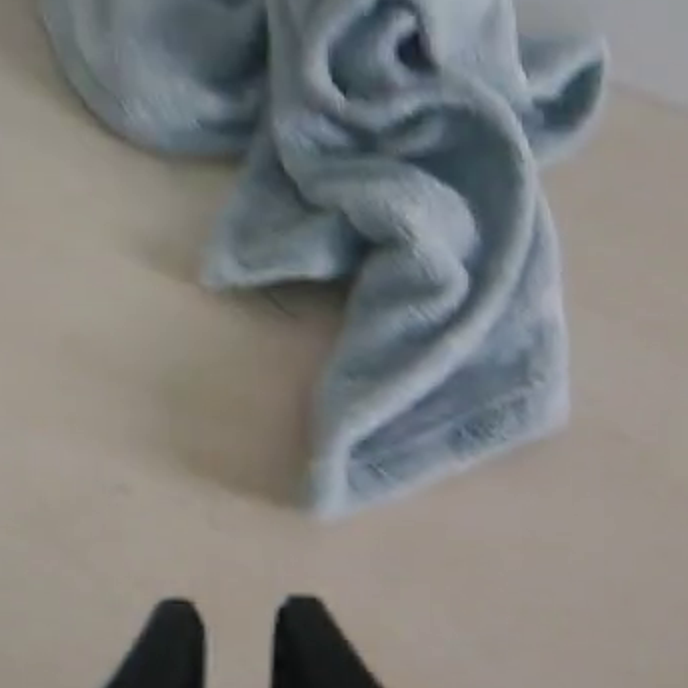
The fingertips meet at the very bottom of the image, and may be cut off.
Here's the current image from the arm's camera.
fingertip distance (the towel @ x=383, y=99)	36 centimeters
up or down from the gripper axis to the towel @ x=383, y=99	up
